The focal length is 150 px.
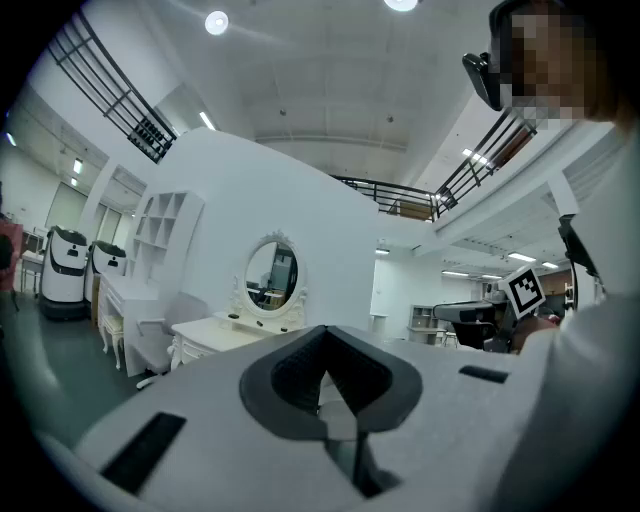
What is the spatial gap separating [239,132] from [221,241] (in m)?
4.868

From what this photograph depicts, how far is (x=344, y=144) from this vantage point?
176.27 inches

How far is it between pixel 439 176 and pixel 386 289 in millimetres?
4140

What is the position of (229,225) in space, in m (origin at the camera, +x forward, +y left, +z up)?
(1.345, 0.910, 0.275)

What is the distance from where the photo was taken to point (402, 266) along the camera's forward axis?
12.868ft

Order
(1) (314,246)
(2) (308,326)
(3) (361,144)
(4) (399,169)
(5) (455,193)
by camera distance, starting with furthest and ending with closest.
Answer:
(4) (399,169), (3) (361,144), (5) (455,193), (1) (314,246), (2) (308,326)

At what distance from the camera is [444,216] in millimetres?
2500

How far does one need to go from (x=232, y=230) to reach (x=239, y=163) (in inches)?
36.31

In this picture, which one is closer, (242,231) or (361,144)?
(242,231)

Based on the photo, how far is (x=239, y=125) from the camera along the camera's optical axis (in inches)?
142.06

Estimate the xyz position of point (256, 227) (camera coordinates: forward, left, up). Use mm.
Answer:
(1317, 599, 238)

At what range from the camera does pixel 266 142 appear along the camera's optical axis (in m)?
4.693

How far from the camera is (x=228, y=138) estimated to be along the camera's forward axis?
172.5cm

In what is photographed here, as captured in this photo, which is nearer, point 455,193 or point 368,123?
point 455,193

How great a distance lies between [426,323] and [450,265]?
202.9 cm

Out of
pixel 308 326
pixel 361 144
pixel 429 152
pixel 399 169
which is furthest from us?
pixel 399 169

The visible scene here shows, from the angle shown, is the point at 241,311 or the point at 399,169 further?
the point at 399,169

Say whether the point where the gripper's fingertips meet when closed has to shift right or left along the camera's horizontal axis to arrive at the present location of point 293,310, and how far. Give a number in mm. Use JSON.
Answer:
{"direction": "left", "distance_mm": 223}

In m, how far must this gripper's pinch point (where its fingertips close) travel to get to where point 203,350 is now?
1.035

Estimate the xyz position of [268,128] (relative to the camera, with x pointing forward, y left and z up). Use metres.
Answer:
(4.091, 1.795, 4.235)

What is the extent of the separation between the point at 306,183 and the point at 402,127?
4533 millimetres

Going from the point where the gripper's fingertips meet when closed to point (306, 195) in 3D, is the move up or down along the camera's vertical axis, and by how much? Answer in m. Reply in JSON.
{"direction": "up", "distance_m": 0.601}

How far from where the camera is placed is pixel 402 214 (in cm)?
309.2

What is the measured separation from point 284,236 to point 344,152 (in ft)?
16.747

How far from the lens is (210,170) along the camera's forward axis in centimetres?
156.8

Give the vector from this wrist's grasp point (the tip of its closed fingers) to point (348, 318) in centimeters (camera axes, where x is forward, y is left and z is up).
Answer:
(100.4, -20.3, -45.8)

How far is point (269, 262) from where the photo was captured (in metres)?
1.229
